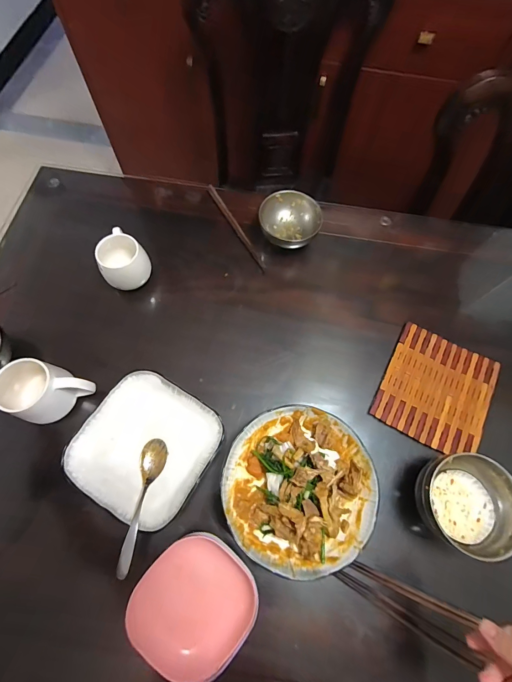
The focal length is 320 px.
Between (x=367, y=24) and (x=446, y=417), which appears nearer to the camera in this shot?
(x=446, y=417)

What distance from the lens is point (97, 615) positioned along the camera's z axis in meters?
0.54

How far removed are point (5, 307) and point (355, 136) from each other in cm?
124.1

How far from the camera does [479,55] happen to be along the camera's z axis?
967mm

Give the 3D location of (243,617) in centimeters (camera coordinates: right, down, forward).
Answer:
(-1.6, 35.6, 41.6)

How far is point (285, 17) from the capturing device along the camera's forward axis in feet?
2.86

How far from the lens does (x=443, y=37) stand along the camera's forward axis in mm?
961

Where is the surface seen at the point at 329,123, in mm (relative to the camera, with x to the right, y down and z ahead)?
(275, -817, 1212)

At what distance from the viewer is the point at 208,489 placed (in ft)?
1.80

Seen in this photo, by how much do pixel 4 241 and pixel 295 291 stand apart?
60.7 cm

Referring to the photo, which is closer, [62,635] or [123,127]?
[62,635]

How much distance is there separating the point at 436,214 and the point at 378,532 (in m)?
0.90

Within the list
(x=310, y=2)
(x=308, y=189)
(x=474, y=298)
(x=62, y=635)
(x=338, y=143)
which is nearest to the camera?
(x=62, y=635)

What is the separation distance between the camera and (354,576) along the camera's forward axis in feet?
1.52

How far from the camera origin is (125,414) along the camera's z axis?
521 millimetres

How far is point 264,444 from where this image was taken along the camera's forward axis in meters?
0.50

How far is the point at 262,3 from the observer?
847 millimetres

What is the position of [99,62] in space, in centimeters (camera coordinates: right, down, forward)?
(-54.0, -96.1, 111.1)

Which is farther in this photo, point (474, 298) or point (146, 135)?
point (474, 298)

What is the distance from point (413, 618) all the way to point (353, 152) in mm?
1365

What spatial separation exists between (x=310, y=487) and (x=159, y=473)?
0.23 m

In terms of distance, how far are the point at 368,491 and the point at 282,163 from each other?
118.0 cm

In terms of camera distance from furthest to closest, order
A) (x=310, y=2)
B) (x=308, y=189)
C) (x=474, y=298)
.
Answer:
(x=474, y=298) > (x=308, y=189) > (x=310, y=2)
